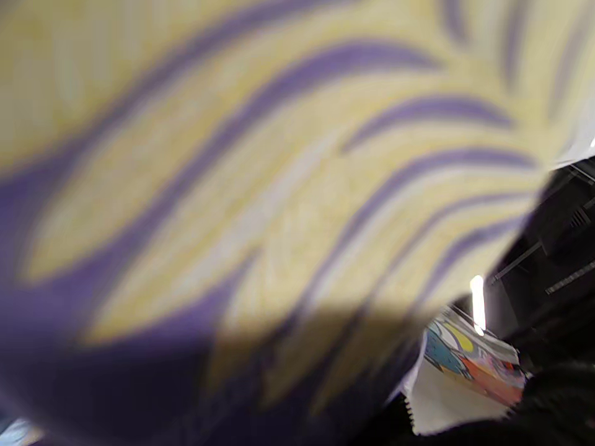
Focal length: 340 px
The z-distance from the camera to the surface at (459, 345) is 119.0 cm.
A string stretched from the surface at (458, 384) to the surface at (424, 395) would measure 17.0 cm.
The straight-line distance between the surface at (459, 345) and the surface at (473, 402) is 21.9 cm.
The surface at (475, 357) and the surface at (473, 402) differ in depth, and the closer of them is the surface at (473, 402).
